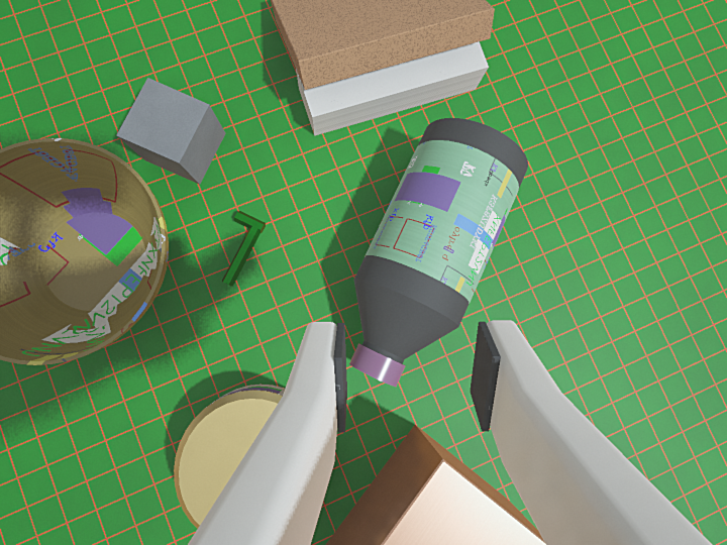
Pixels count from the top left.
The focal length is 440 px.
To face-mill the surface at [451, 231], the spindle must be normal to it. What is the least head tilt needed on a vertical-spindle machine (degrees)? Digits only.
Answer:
4
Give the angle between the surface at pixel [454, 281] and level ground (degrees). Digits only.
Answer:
27
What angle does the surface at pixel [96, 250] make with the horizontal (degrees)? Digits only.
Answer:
0
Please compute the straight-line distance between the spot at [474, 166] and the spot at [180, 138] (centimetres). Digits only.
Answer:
17.0
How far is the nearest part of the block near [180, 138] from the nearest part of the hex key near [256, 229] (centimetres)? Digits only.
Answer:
3.3
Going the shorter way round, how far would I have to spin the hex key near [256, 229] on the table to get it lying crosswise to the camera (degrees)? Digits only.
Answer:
65
